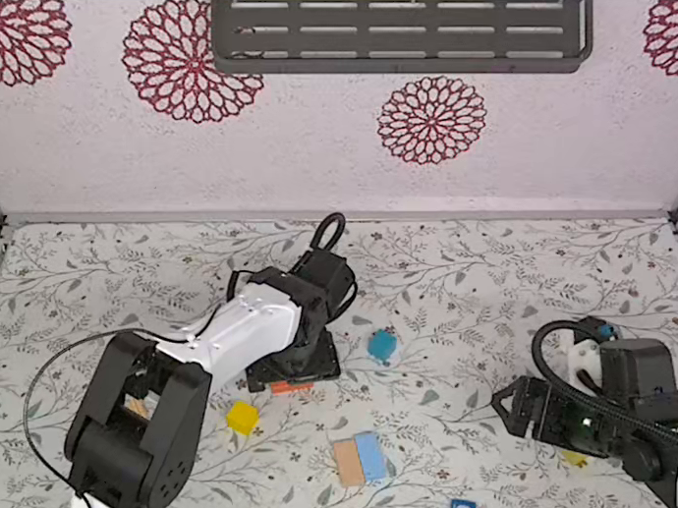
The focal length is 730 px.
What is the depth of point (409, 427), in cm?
98.9
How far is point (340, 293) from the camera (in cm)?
87.0
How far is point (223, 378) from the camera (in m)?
0.66
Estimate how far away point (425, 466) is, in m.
0.95
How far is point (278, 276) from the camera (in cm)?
78.1
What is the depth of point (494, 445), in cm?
97.3
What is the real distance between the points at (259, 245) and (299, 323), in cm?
46.6
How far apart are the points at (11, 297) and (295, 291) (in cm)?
58.8
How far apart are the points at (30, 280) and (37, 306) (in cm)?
5.9
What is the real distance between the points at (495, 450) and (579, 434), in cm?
22.0
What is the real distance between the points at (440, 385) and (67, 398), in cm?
52.3
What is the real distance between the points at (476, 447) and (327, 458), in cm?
19.9
